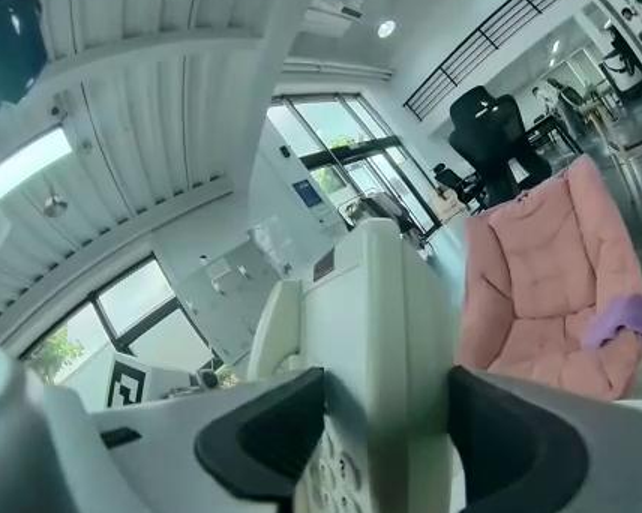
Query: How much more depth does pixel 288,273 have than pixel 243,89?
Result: 0.77 m
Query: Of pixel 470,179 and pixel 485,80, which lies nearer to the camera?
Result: Pixel 470,179
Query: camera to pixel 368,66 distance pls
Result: 5.01 m
